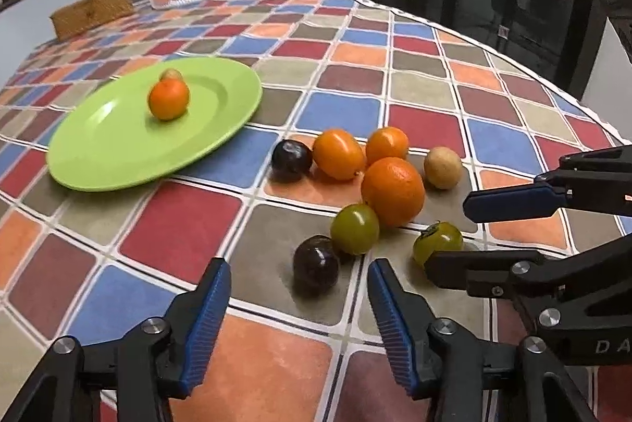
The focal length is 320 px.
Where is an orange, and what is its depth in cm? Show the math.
Position in the image: (393, 185)
Endpoints: (373, 163), (414, 216)
Apparent span = √((414 − 373)² + (216 − 163)²) = 67 px
Actual span ≈ 3.8 cm
Distance from the camera = focal length × actual span ÷ apparent span = 320 × 3.8 ÷ 67 = 18.1 cm
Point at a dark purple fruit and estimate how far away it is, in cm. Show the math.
Position in the image: (292, 159)
Endpoints: (271, 160), (312, 160)
Apparent span = 312 − 271 = 41 px
Actual span ≈ 2.8 cm
Distance from the camera = focal length × actual span ÷ apparent span = 320 × 2.8 ÷ 41 = 21.9 cm
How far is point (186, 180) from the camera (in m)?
0.23
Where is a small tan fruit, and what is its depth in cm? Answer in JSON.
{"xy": [442, 164], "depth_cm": 19.5}
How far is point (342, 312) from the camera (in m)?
0.15
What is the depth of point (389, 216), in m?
0.17
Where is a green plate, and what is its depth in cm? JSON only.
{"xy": [109, 143], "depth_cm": 26.1}
